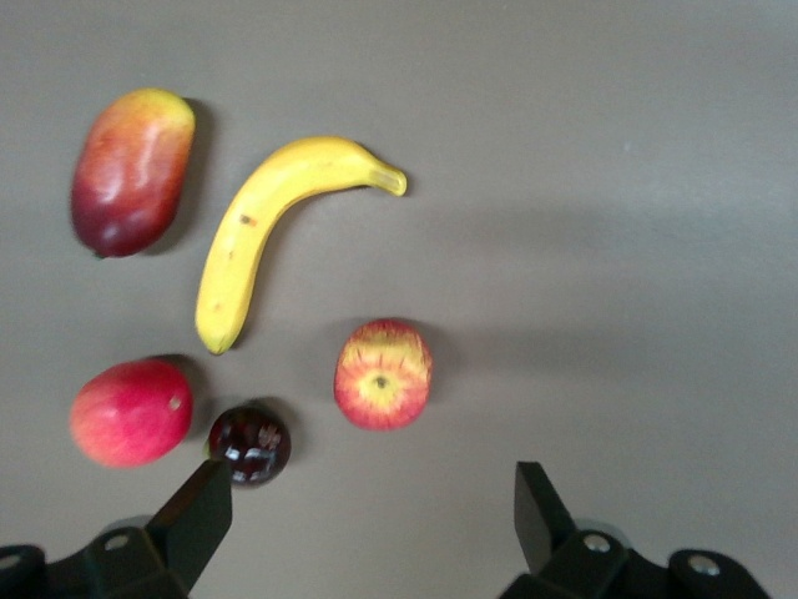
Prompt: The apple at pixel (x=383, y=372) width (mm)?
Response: Close to 64 mm.

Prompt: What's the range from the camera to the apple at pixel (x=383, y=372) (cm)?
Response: Roughly 31.2 cm.

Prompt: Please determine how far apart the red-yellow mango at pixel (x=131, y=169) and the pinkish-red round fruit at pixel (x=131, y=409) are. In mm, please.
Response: The distance is about 159 mm.

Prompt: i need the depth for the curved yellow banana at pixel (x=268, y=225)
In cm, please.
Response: Maybe 32.8 cm.

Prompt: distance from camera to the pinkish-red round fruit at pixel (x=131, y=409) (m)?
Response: About 0.325 m from the camera.

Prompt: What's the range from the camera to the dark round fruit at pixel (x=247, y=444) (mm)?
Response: About 340 mm.

